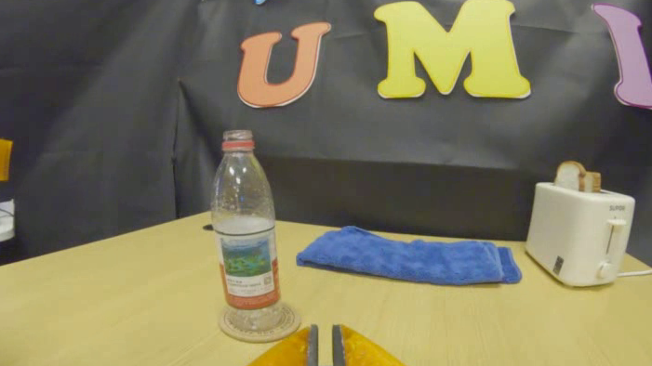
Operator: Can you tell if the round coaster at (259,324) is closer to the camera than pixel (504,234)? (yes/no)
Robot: yes
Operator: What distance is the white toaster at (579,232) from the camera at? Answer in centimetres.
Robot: about 34 centimetres
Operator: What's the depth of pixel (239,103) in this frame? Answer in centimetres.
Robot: about 98 centimetres
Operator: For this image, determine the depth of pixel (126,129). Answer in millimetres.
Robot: about 897 millimetres
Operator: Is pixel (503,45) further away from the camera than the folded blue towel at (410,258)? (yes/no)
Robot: yes
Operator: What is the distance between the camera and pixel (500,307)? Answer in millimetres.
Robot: about 321 millimetres
